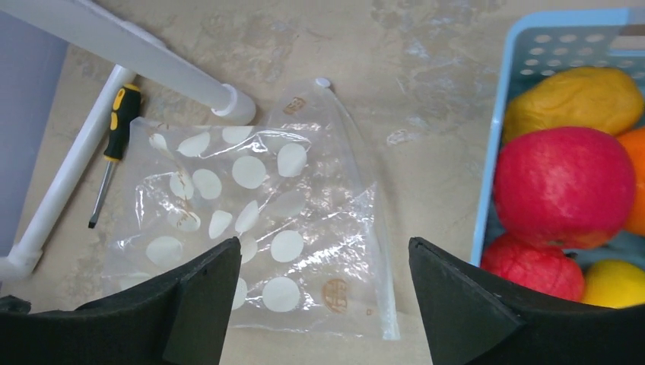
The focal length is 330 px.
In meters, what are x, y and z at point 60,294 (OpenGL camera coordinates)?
(-0.379, -0.152, -0.461)

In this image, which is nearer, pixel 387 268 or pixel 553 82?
pixel 553 82

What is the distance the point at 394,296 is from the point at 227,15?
38.2 centimetres

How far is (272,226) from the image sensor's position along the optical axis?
28.2cm

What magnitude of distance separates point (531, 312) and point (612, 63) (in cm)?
26.3

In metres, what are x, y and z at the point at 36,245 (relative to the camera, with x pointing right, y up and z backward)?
(-0.414, -0.084, -0.463)

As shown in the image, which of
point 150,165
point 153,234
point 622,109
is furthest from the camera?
point 150,165

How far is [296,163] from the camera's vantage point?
0.267 m

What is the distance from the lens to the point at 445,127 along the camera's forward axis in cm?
30.9

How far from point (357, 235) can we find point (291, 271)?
6.3 centimetres

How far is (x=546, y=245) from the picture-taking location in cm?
21.2

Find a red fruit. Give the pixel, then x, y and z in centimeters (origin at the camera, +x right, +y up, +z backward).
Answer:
[563, 185], at (13.2, 0.1, -18.3)

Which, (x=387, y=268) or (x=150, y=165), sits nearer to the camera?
(x=387, y=268)

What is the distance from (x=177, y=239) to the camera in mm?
291

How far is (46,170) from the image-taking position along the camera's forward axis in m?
0.497

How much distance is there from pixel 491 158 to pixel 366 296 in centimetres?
14.6

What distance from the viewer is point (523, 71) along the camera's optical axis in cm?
26.7

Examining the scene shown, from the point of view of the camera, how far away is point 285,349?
1.120 ft
